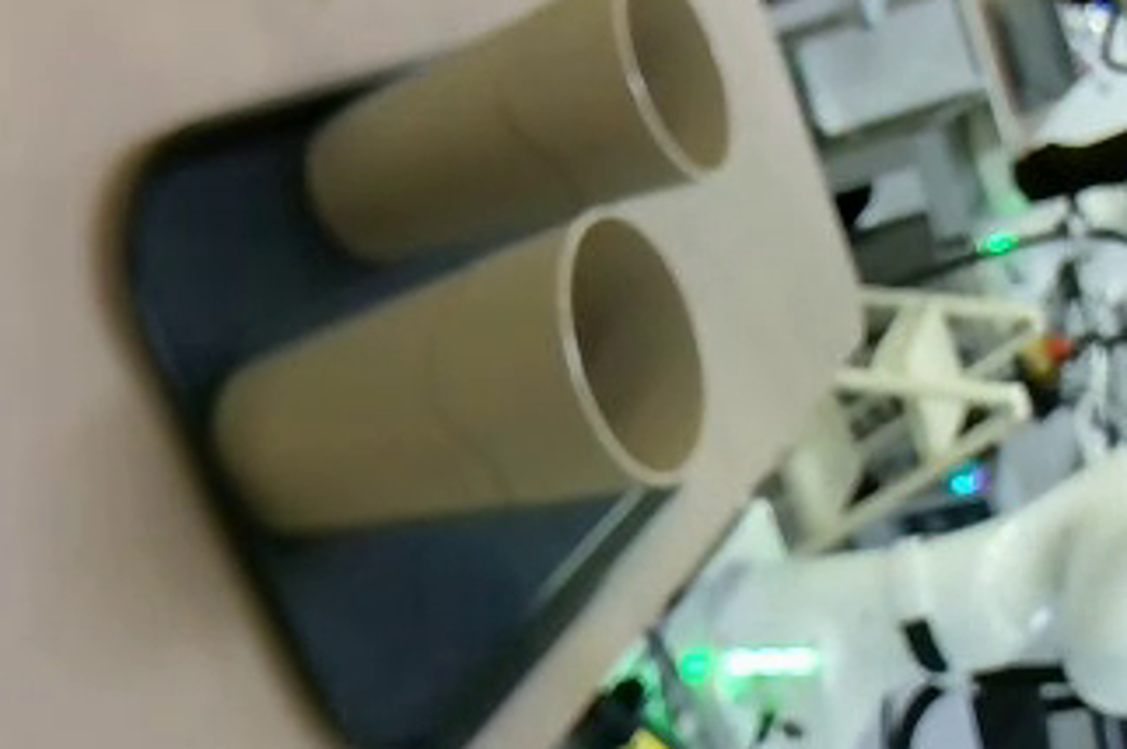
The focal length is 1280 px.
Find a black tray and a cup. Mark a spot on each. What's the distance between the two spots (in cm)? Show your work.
Black tray: at (414, 624), depth ≈ 50.9 cm
Cup: at (586, 106), depth ≈ 42.6 cm
Offset across the image ≈ 20.3 cm
Depth offset = 50.9 − 42.6 = 8.3 cm
Distance = √(offset across the image² + depth offset²) = √(20.3² + 8.3²) = 21.9 cm
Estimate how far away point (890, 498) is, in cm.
225.0
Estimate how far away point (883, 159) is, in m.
2.326
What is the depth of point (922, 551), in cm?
99.7
